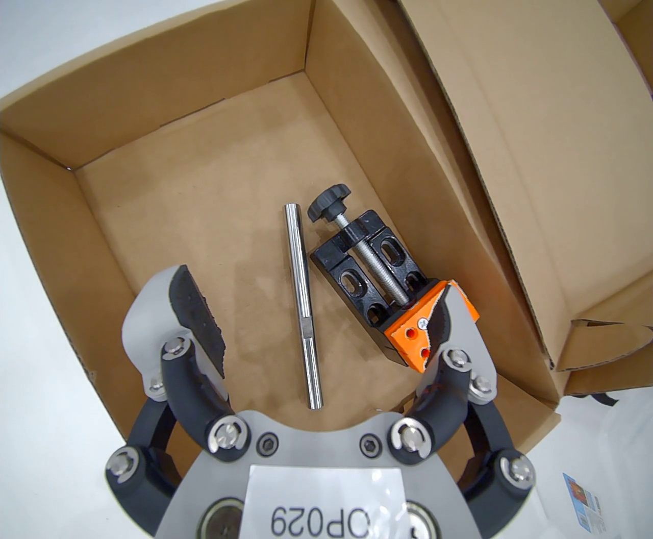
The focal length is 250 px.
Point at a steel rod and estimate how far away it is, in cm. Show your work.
Position in the image: (300, 281)
Edge pixels: (291, 203), (317, 409)
Apparent size = √((317 - 291)² + (409 - 203)²) = 208 px
True size ≈ 15.2 cm
Depth = focal length · true size / apparent size = 250 · 15.2 / 208 = 18.3 cm
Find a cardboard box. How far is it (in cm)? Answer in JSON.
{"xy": [179, 101], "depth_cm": 17.0}
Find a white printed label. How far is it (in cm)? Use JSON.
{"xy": [319, 505], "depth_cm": 4.7}
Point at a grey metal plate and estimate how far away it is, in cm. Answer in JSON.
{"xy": [317, 451], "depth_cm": 5.7}
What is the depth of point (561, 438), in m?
0.210
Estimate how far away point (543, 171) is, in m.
0.167
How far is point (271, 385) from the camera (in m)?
0.177
